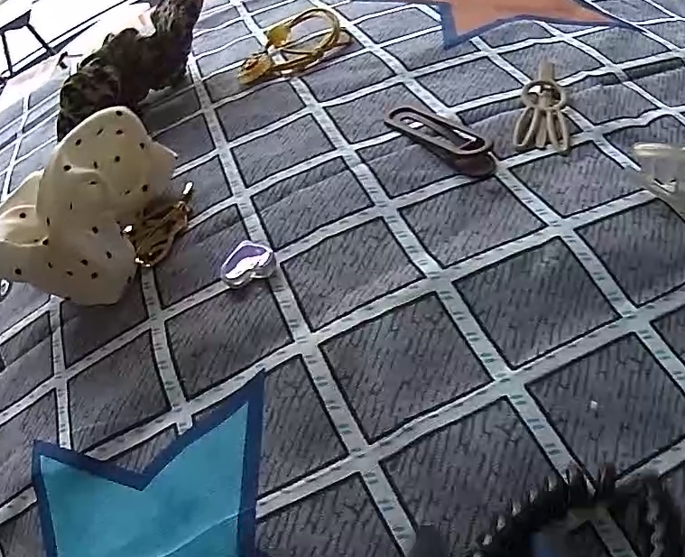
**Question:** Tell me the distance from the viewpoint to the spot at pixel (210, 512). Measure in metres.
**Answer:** 0.136 m

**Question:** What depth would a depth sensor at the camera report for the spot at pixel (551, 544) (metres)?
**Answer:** 0.092 m

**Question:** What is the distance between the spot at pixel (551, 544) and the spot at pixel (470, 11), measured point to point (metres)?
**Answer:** 0.277 m

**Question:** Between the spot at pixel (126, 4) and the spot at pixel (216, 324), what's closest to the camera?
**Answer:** the spot at pixel (216, 324)

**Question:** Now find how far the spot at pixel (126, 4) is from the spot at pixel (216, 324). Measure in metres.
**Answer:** 1.910 m

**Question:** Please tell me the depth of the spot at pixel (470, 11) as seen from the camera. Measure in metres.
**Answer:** 0.281 m

